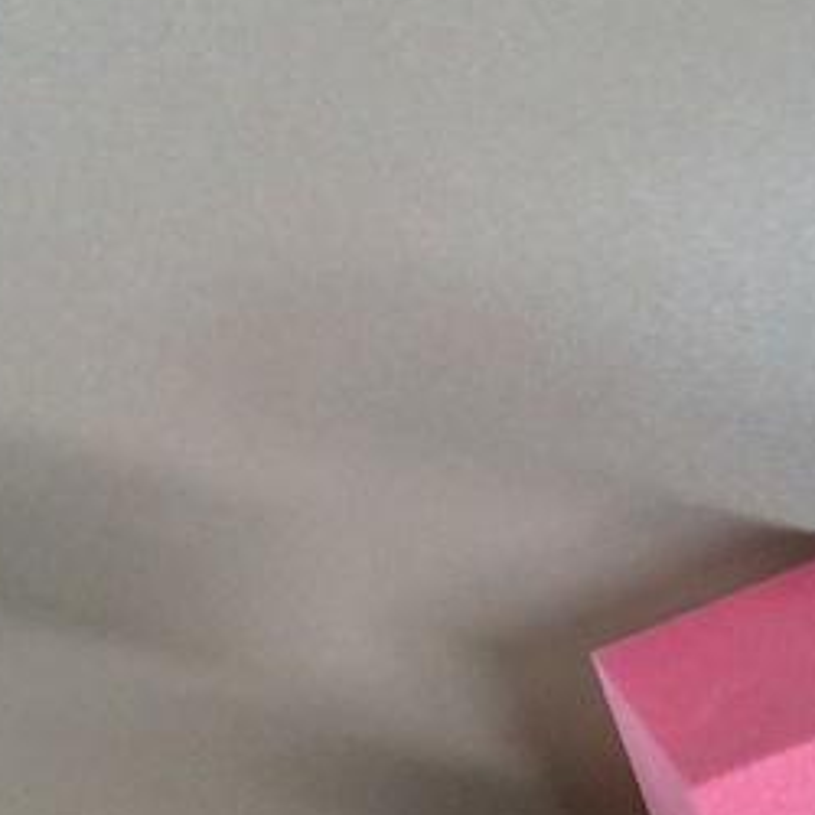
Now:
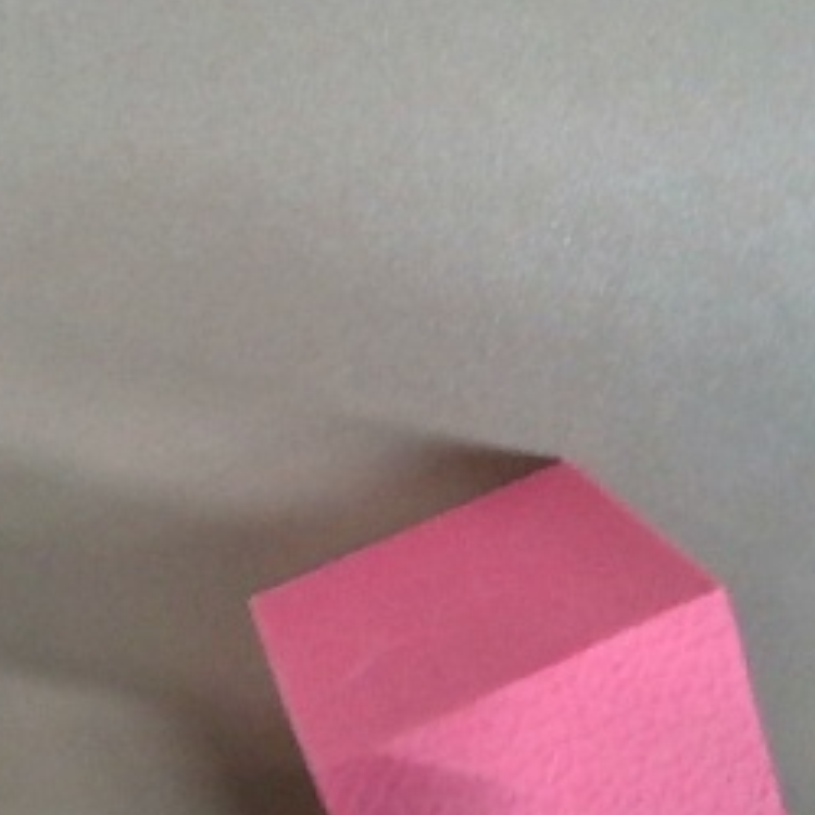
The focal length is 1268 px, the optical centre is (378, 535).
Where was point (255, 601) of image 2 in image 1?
[597, 653]
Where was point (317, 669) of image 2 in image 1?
[669, 710]
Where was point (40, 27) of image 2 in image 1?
[458, 196]
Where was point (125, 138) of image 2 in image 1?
[517, 280]
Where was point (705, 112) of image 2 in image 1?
out of view
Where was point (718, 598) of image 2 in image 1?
out of view
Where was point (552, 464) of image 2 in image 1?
out of view
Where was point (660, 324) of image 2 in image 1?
out of view
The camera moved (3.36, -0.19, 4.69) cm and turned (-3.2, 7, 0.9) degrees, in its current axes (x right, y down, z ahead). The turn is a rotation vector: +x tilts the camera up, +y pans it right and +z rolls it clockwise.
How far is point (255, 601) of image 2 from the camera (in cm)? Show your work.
Same point in image 1: (597, 653)
Lens distortion: small
Without the rotation = (597, 653) rotated by (3.2, -7, -0.9) degrees = (441, 578)
Shift in x = 441 − 255 = 186 px
Pixels from centre = 441 − 378 = 63 px
Depth = (focal length × move right − pixels from centre × move ahead) ÷ shift = (1268 × 3.36 − 63 × 4.69) ÷ 186 = (4260.48 − 295.47) ÷ 186 = 3965.01 ÷ 186 = 21.3 cm
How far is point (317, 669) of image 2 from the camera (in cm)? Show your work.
Same point in image 1: (669, 710)
Lens distortion: small
Without the rotation = (669, 710) rotated by (3.2, -7, -0.9) degrees = (510, 632)
Shift in x = 510 − 317 = 193 px
Pixels from centre = 510 − 378 = 132 px
Depth = (focal length × move right − pixels from centre × move ahead) ÷ shift = (1268 × 3.36 − 132 × 4.69) ÷ 193 = (4260.48 − 619.08) ÷ 193 = 3641.4 ÷ 193 = 18.9 cm
